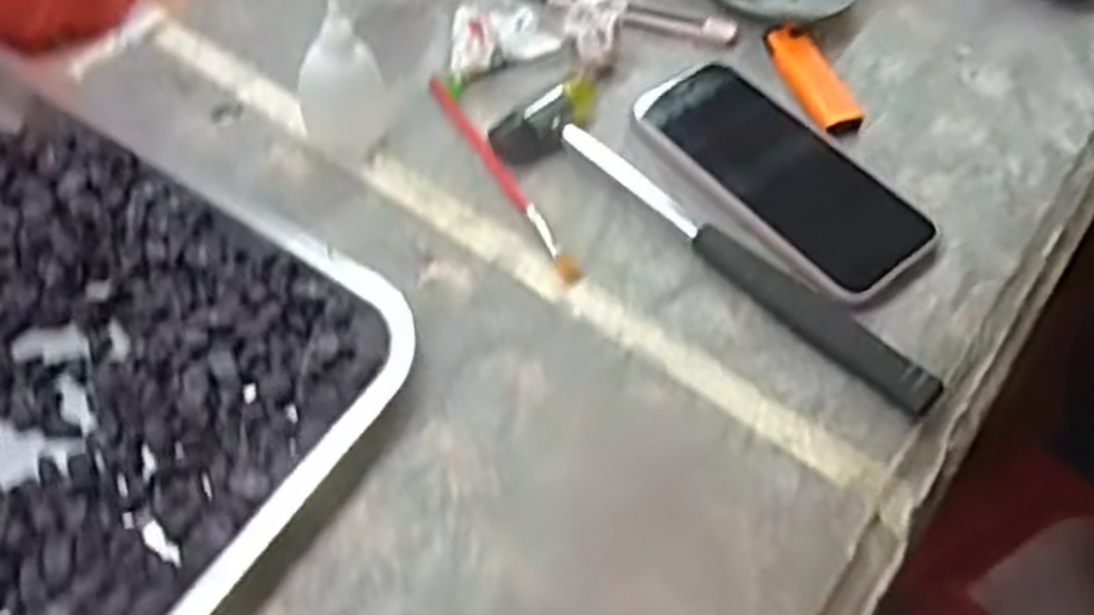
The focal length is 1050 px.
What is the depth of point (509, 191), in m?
0.560
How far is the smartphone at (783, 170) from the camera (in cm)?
56.2
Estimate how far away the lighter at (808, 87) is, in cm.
61.1
